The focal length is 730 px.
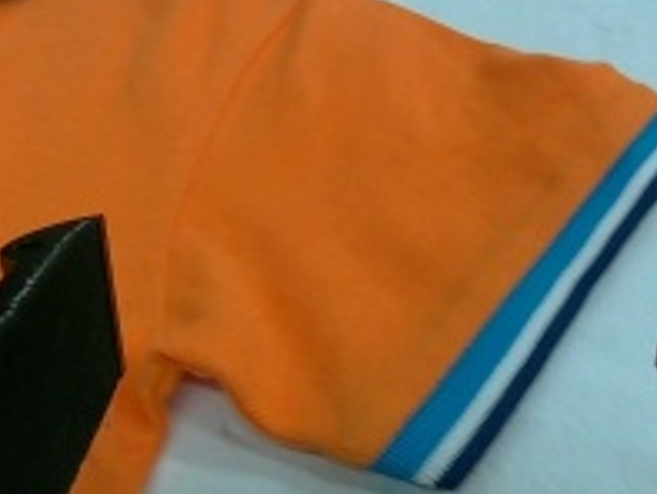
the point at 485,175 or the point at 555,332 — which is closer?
the point at 555,332

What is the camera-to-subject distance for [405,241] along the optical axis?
0.195 m

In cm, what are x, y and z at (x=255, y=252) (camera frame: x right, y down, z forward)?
(-2.0, 0.2, 19.6)

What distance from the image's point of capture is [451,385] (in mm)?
161

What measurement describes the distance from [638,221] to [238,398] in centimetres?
11.7

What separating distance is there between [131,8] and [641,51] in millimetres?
182

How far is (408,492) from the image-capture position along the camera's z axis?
0.151 meters

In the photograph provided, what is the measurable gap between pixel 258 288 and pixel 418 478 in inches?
2.58

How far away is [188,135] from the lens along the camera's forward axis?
227 mm

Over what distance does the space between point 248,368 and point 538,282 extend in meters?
0.075

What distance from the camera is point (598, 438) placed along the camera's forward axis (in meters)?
0.157

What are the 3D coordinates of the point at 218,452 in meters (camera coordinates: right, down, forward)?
(-0.024, 0.046, 0.159)

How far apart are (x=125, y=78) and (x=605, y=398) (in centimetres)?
18.0

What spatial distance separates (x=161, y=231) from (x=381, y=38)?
0.345 feet

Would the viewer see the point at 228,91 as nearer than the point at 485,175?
No

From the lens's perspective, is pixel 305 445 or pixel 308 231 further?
pixel 308 231

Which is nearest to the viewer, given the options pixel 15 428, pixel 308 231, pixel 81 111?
pixel 15 428

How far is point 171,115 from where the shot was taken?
234 millimetres

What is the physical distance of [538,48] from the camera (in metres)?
0.256

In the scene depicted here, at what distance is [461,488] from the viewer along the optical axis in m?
0.151

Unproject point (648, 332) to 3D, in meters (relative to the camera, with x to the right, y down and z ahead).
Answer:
(0.078, 0.021, 0.176)

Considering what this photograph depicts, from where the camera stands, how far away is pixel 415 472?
14.8 cm

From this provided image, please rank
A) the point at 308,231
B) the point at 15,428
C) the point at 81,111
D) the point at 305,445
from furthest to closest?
the point at 81,111
the point at 308,231
the point at 305,445
the point at 15,428
